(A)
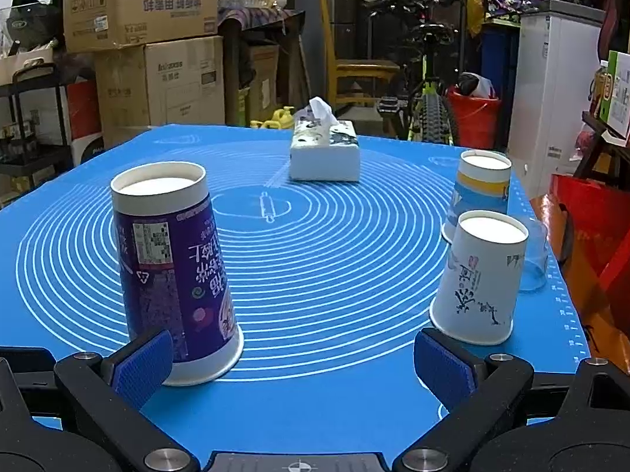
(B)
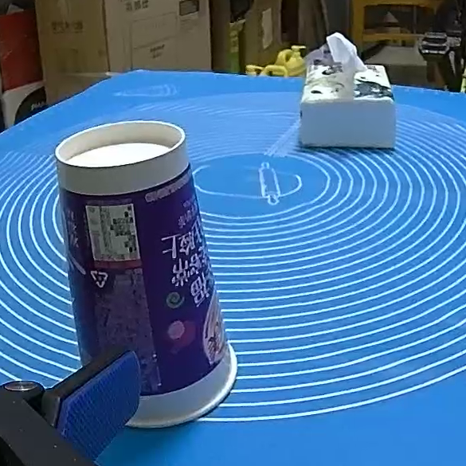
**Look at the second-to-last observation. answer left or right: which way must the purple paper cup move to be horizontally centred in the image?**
right

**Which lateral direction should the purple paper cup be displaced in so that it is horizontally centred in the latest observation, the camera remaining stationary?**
right

